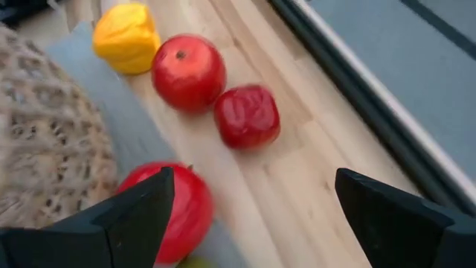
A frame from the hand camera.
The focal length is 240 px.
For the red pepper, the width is 5.6 centimeters.
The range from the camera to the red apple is 22.6 centimeters.
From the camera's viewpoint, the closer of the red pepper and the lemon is the red pepper.
